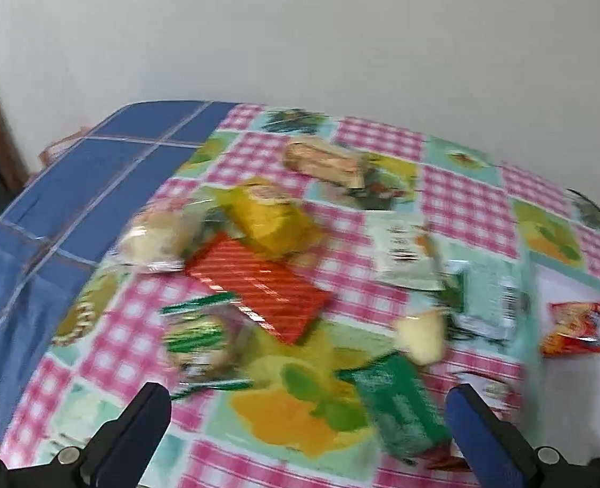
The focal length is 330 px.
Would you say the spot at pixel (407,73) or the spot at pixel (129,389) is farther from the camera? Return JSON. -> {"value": "spot at pixel (407,73)"}
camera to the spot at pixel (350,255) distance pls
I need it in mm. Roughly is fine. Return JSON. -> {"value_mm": 297}
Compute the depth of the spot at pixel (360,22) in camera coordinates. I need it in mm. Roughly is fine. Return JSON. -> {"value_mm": 391}
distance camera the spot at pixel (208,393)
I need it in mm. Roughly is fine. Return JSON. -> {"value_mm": 206}
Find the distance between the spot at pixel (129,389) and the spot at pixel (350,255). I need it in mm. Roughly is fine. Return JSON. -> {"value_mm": 220}
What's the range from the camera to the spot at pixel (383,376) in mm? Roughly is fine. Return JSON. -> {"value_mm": 194}
